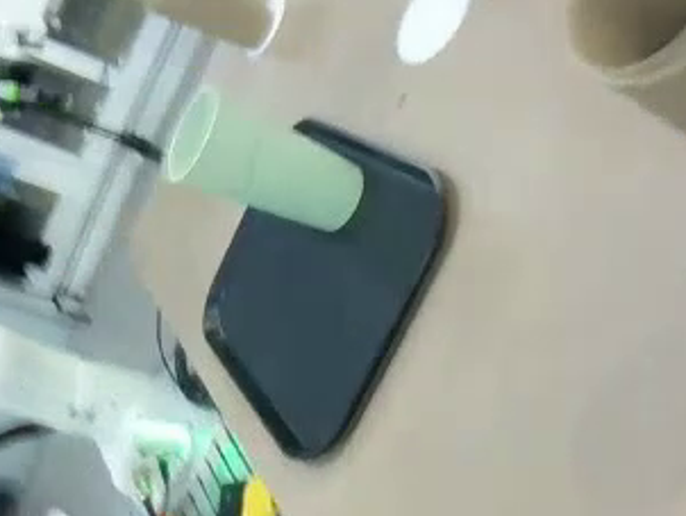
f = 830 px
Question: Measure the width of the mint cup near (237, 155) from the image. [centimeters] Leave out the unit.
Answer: 7.2

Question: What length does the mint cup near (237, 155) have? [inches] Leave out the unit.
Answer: 6.8

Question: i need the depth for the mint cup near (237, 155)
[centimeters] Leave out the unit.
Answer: 64.9

